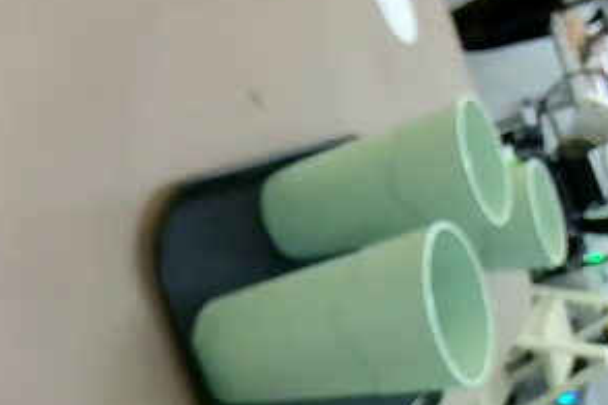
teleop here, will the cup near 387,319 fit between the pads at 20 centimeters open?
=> yes
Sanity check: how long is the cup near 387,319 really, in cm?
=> around 17.0 centimeters
